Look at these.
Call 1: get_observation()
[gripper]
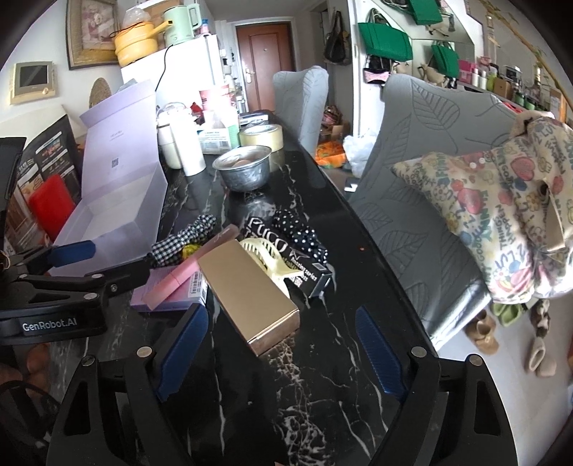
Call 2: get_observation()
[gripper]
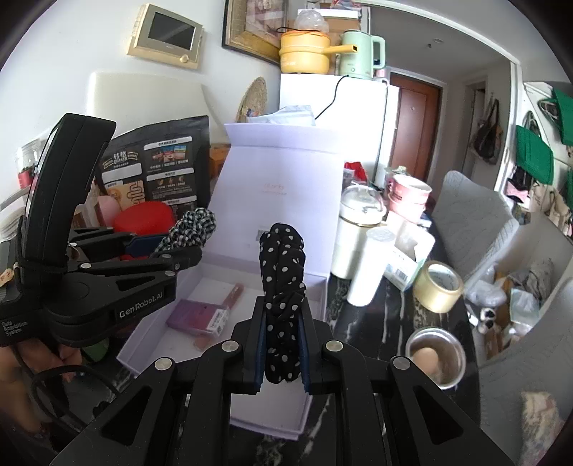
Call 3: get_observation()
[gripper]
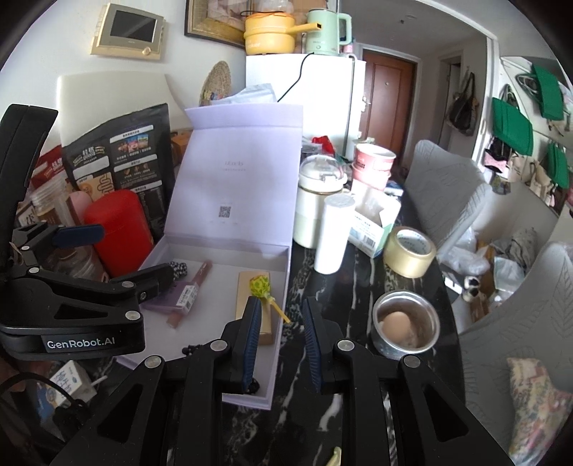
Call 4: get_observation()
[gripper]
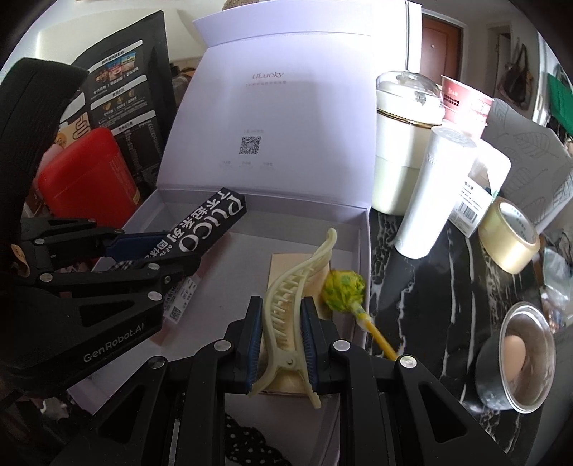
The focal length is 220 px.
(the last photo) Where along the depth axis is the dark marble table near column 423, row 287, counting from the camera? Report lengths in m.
about 0.178 metres
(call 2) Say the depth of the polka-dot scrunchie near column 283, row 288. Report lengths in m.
about 0.110 metres
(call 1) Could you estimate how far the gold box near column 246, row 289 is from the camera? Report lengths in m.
about 0.170 metres
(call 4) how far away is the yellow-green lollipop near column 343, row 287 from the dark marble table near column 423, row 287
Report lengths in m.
about 0.117 metres
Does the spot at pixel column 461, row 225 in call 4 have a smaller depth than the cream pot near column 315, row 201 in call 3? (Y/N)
Y
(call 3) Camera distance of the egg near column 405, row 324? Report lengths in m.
about 0.247 metres
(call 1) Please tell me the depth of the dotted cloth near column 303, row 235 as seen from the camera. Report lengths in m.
about 0.225 metres
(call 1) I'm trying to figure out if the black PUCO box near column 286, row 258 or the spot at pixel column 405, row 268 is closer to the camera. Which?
the black PUCO box near column 286, row 258
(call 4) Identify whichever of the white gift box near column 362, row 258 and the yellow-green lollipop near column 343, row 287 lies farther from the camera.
the white gift box
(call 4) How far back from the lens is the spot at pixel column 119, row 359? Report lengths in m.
about 0.143 metres
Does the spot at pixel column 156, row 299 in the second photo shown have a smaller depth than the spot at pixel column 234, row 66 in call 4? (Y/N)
Y
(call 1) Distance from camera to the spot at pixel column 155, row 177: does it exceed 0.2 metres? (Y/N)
Y
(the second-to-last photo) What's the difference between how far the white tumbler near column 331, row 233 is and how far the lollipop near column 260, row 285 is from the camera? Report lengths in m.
about 0.056 metres
